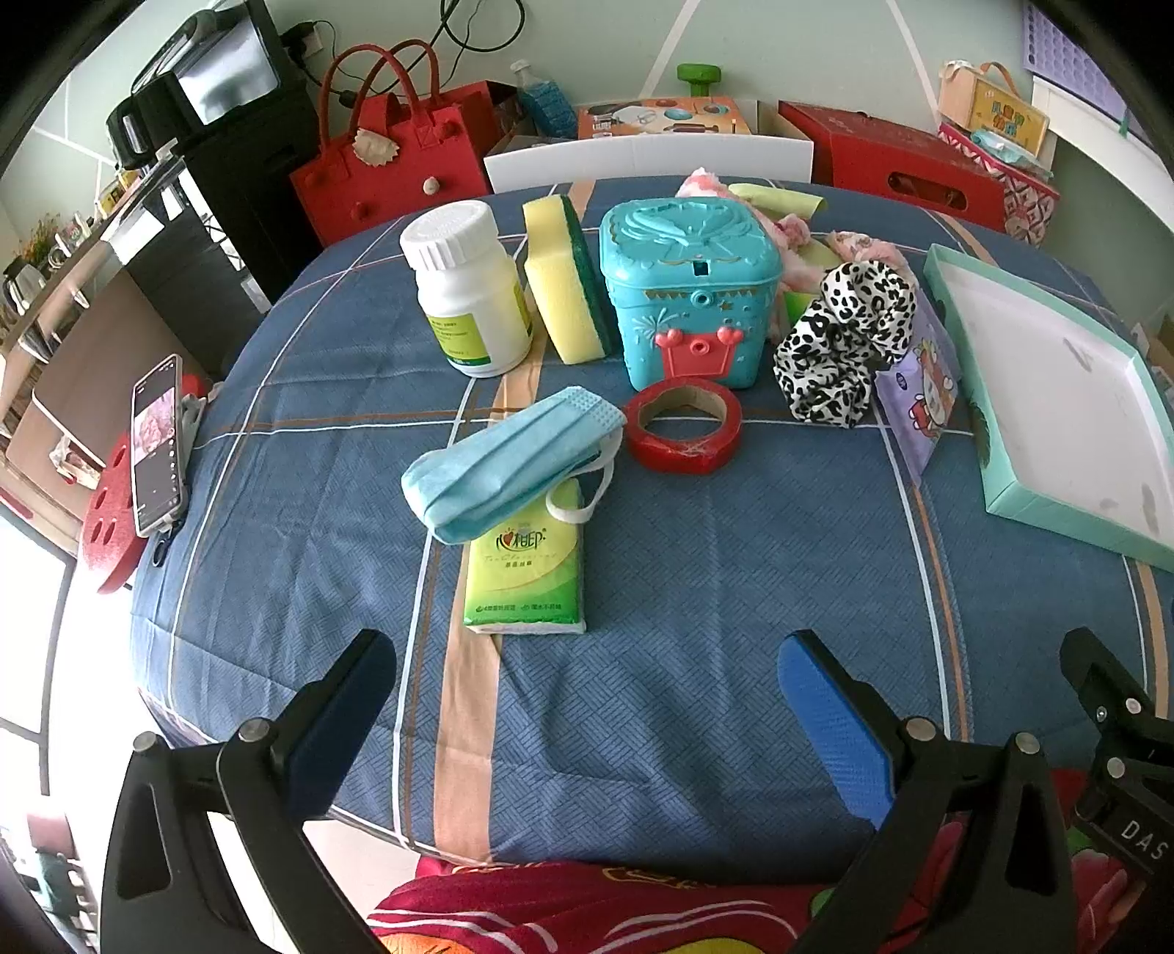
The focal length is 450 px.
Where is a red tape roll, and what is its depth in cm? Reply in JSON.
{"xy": [695, 455], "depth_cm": 19.3}
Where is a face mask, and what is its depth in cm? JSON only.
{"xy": [462, 488], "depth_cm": 16.5}
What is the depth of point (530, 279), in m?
0.200
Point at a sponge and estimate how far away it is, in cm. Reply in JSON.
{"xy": [580, 323], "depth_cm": 22.0}
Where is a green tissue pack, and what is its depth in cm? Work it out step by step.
Position in the image: (523, 584)
Edge pixels: (469, 565), (581, 565)
Apparent size = 581 - 469 = 112 px
Real size: about 4.6 cm
Distance = focal length * real size / apparent size = 450 * 4.6 / 112 = 18.5 cm
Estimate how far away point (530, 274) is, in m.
0.198
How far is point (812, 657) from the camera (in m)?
0.088
